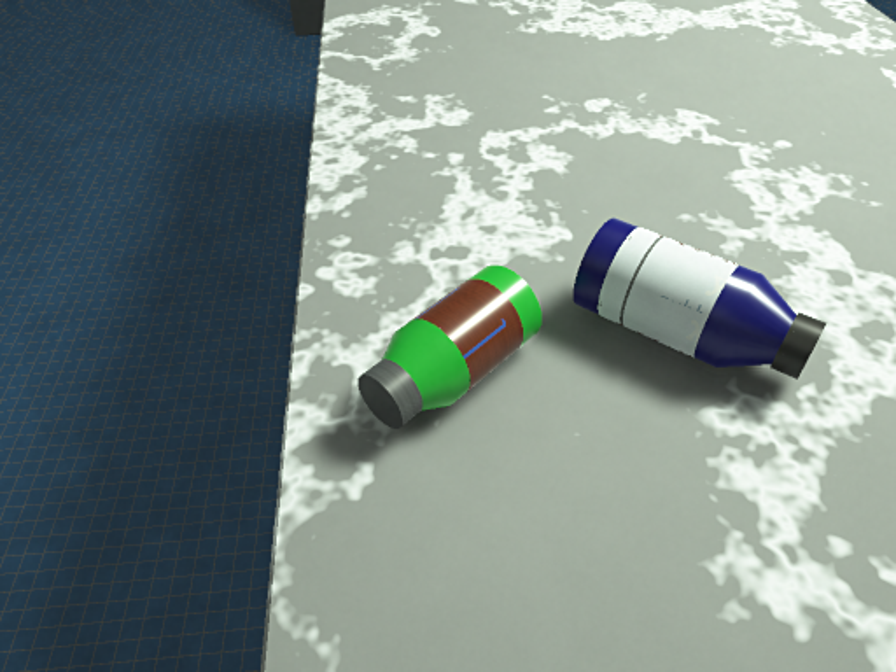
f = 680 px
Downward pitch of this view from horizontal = 45 degrees
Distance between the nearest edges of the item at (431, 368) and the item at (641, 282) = 2.9 centimetres
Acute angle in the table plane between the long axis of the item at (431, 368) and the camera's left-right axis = 47 degrees
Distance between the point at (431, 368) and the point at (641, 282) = 11.6 centimetres
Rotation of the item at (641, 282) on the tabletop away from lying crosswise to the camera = 36 degrees
